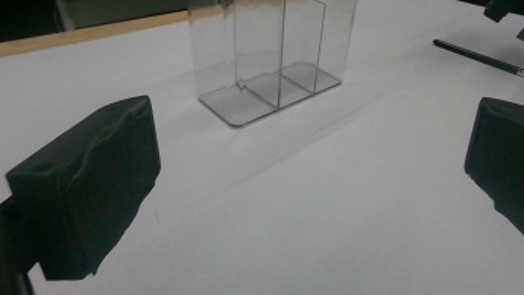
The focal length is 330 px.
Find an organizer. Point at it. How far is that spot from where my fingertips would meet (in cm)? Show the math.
Where the fingertips would meet: at (304, 108), depth ~ 10.8 cm
Organizer: at (271, 12), depth ~ 21.7 cm
Forward = object depth - fingertip depth = 21.7 - 10.8 = 10.9 cm
Right of the fingertips ~ -1.7 cm
Down from the fingertips ~ -6.8 cm
Straight-line distance = sqrt(forward**2 + right**2 + down**2) = sqrt(10.9**2 + (-1.7)**2 + (-6.8)**2) = 13.0 cm
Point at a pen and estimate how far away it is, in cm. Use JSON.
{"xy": [501, 66], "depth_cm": 37.2}
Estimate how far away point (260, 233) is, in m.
0.173
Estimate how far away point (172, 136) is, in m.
0.236
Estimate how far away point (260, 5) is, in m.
0.208
